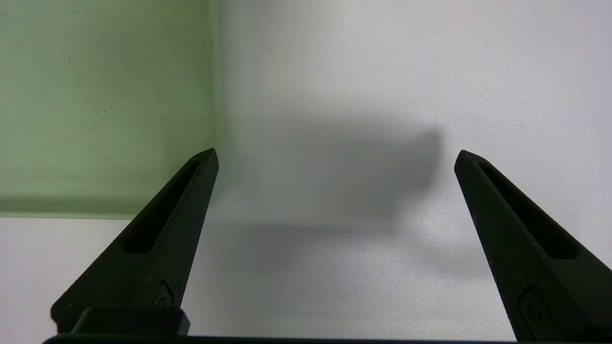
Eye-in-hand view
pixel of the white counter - (335, 287)
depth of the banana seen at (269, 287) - Banana not visible.
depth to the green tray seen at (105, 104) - 15 cm.
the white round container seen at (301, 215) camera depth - Not in frame.
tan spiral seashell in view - NO.
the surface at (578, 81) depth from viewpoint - 13 cm.
